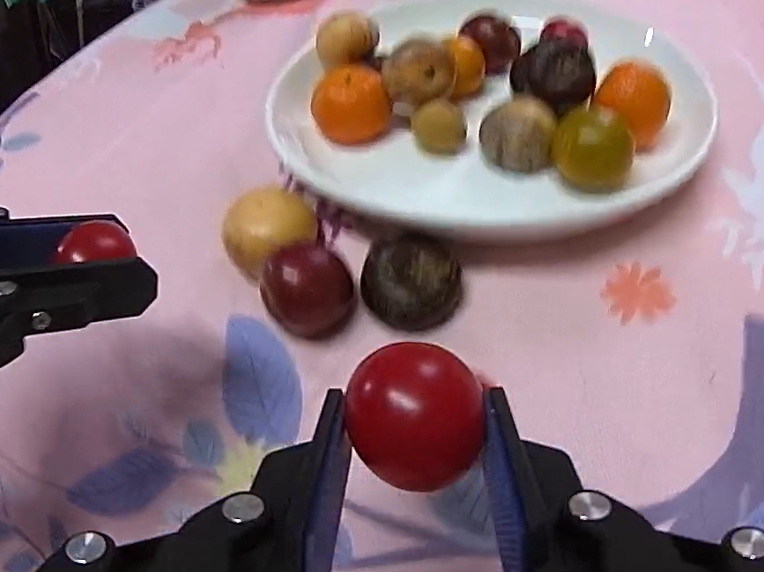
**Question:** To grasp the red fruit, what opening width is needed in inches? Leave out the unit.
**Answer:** 1.2

